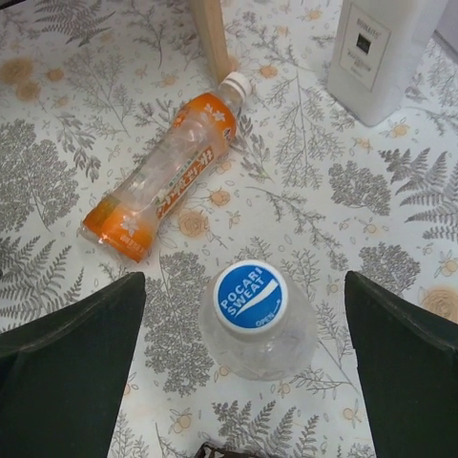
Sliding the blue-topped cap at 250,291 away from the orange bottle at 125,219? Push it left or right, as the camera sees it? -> right
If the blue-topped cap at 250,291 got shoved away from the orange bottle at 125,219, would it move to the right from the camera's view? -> yes
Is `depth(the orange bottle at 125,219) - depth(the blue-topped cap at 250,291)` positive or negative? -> positive
